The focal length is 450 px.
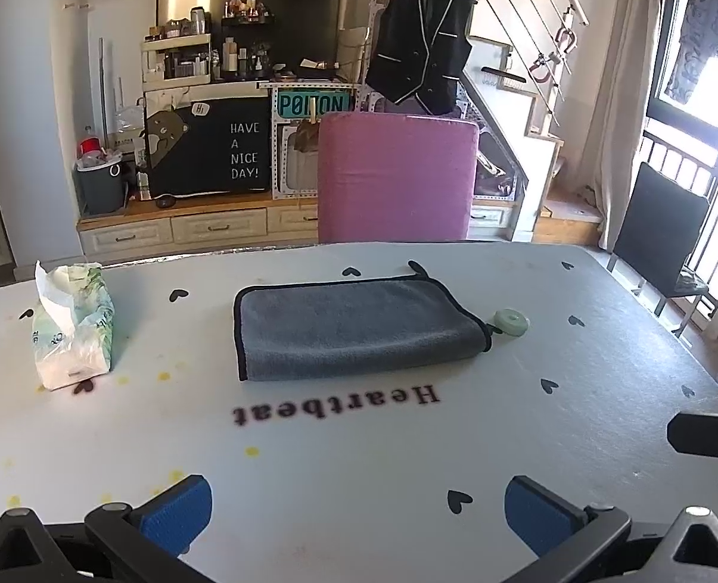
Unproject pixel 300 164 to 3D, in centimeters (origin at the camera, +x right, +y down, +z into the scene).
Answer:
(-27.7, -62.1, 208.4)

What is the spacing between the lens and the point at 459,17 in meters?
1.768

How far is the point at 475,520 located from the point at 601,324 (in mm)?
429

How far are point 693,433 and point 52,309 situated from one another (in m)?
0.554

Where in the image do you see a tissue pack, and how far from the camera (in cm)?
(71, 329), 41.3 cm

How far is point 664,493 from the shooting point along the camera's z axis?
368 mm

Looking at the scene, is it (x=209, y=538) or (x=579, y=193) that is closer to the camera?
(x=209, y=538)

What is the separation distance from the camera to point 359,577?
0.293 metres

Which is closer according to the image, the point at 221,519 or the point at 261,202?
the point at 221,519

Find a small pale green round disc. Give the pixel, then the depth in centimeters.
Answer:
(510, 321), 58.3 centimeters

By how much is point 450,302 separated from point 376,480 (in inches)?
11.74

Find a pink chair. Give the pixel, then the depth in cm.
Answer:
[398, 177], 198.2 cm

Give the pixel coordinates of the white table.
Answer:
[360,442]

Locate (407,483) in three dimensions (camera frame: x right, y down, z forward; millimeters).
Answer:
(45, 172, 374)

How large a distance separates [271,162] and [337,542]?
1973 mm

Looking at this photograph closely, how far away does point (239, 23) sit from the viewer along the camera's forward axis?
177.0cm

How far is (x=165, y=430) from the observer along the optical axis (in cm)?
39.7

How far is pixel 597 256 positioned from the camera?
8.763 feet

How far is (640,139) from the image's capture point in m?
2.400

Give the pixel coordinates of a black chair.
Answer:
(664,234)

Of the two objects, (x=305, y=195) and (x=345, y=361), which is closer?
(x=345, y=361)

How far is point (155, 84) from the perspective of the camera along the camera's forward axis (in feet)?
5.793

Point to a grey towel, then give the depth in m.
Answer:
[354,329], 0.540 m
